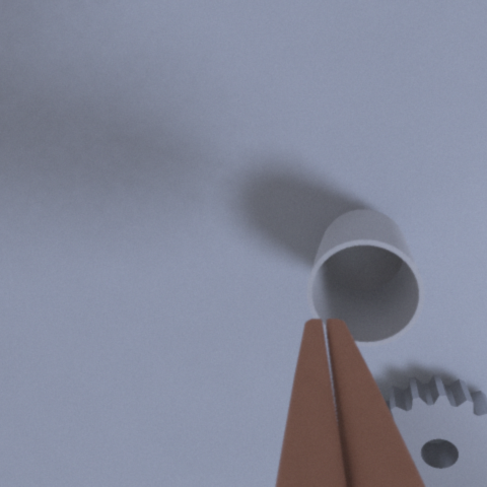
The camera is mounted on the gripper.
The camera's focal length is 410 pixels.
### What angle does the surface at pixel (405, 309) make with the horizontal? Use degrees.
~90°

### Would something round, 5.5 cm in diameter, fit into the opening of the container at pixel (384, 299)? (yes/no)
No

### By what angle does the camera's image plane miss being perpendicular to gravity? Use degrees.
~23°

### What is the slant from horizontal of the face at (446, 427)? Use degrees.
~0°

